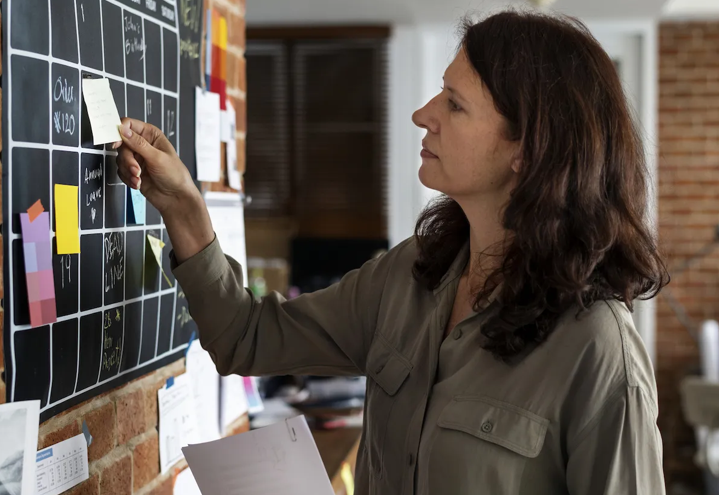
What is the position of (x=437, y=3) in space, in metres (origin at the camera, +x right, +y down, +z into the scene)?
(0.42, -1.31, 4.61)

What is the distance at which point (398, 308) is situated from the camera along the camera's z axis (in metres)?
1.41

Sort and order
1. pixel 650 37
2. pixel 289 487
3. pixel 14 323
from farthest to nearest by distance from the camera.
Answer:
pixel 650 37, pixel 289 487, pixel 14 323

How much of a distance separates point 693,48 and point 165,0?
4.65m

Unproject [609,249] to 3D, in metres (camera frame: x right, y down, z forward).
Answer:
(0.36, 0.00, 1.24)

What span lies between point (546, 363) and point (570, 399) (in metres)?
0.06

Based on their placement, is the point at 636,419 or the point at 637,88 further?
the point at 637,88

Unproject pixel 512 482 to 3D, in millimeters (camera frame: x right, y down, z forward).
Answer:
(212, 326, 1181)

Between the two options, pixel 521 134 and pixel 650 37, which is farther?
pixel 650 37

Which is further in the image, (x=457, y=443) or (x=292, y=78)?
(x=292, y=78)

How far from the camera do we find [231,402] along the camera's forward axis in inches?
71.2

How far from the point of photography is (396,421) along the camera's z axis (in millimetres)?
1321

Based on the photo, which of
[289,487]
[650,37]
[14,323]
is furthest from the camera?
[650,37]

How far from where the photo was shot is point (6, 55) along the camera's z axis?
3.10 ft

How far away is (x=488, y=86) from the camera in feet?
4.13

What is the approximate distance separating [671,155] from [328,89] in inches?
85.4

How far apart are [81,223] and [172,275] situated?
12.7 inches

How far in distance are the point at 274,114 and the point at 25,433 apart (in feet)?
14.5

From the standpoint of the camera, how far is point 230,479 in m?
1.16

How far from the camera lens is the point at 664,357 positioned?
5381 millimetres

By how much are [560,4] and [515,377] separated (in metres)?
3.83

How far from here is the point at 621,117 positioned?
4.14ft

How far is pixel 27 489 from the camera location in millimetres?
998
